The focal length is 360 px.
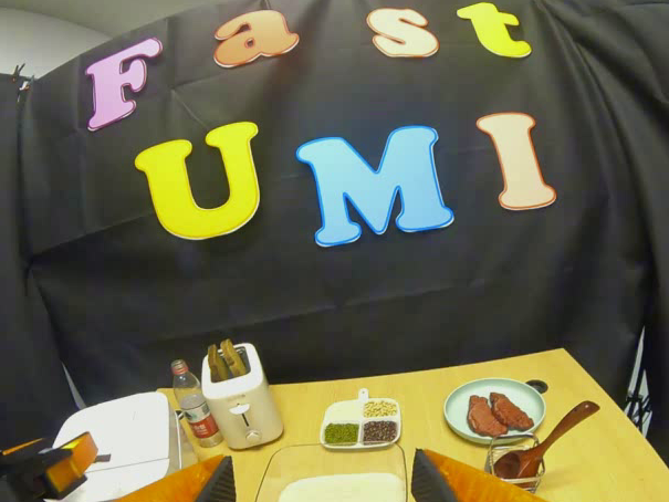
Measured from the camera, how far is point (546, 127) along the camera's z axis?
81.3cm

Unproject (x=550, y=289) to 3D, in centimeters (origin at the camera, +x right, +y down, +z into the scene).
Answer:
(59.0, 9.1, 84.2)

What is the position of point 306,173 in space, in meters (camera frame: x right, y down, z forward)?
(-0.065, -0.218, 0.850)

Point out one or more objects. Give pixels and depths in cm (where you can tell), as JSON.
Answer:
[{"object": "cooker", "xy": [122, 443]}, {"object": "toaster", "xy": [242, 407], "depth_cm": 56.7}, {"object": "wooden spoon", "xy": [560, 432], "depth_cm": 31.9}, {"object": "wire chopstick holder", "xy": [519, 467]}, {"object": "bottle", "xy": [191, 418], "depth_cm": 58.5}]

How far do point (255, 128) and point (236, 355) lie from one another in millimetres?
607

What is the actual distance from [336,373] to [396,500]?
0.54 meters

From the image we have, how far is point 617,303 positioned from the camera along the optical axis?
767 millimetres

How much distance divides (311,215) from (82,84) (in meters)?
0.87

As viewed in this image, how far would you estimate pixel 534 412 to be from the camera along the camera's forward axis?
52.9 centimetres

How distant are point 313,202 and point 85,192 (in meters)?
0.63

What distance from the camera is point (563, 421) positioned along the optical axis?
1.052 ft

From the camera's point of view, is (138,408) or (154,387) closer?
(138,408)

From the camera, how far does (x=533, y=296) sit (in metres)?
0.85

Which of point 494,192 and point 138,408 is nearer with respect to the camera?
point 138,408

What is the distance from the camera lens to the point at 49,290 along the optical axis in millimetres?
807

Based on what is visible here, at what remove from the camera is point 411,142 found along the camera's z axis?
0.85 m

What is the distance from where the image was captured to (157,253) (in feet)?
2.76
